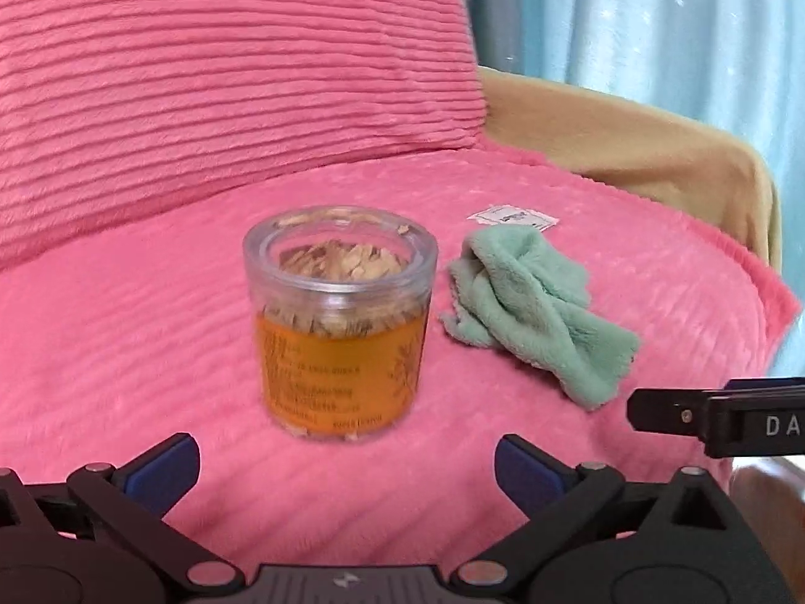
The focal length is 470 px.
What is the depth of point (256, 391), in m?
0.241
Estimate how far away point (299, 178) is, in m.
0.506
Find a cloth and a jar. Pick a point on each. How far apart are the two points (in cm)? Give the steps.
Cloth: at (520, 297), depth ~ 26.0 cm
Jar: at (348, 377), depth ~ 19.5 cm
Gap in the image plane ~ 10.9 cm
Depth gap = 26.0 - 19.5 = 6.5 cm
Distance = sqrt(gap in the image plane**2 + depth gap**2) = sqrt(10.9**2 + 6.5**2) = 12.7 cm
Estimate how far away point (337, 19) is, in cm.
47.1
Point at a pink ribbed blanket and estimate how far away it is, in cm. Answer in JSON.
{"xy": [92, 107], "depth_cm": 34.4}
